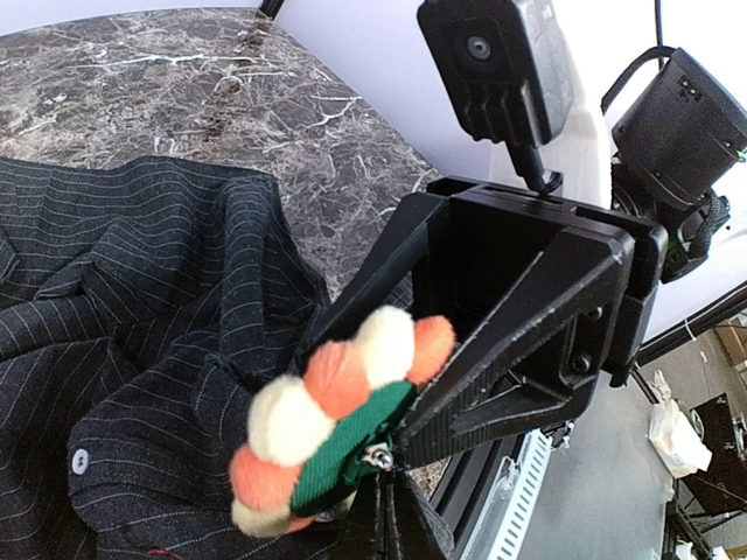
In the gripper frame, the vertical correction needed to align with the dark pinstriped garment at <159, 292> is 0.021 m down.
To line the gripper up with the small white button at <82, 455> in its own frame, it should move 0.121 m left and 0.031 m down.
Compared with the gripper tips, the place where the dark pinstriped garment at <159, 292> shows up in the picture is higher.
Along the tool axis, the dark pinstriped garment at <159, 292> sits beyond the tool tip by 0.156 m.
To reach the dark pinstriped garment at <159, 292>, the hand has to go left.
